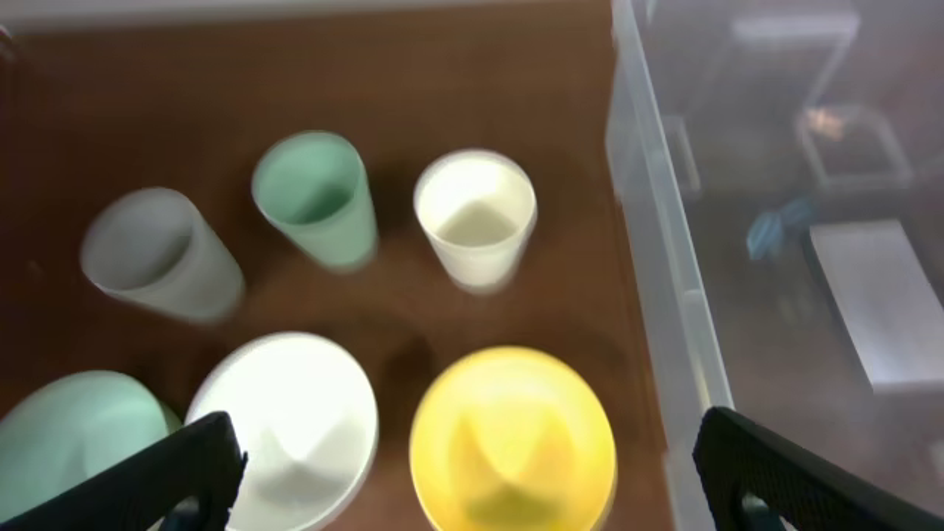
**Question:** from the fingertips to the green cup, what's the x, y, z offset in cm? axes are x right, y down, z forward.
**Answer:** (-12.5, -10.2, 27.2)

